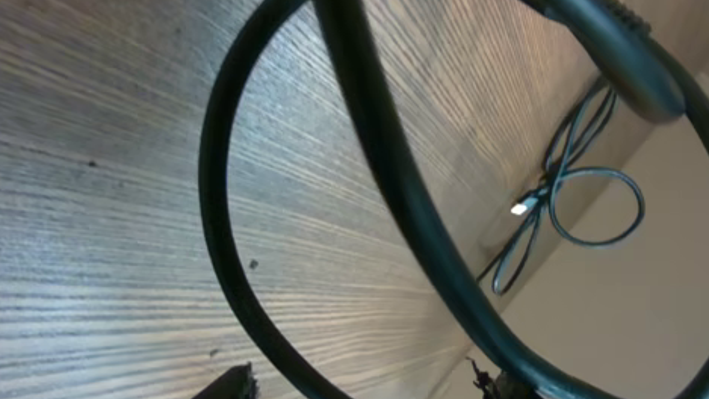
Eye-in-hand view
nearest pick (the spot at (300, 328), the spot at (664, 360)):
the spot at (300, 328)
the spot at (333, 310) range from camera:
32.3 centimetres
the spot at (38, 389) camera depth:
17.7 centimetres
distance from the spot at (300, 328) to the spot at (396, 336):
19.2 centimetres
larger camera distance the spot at (396, 336) or the spot at (298, 209):
the spot at (396, 336)
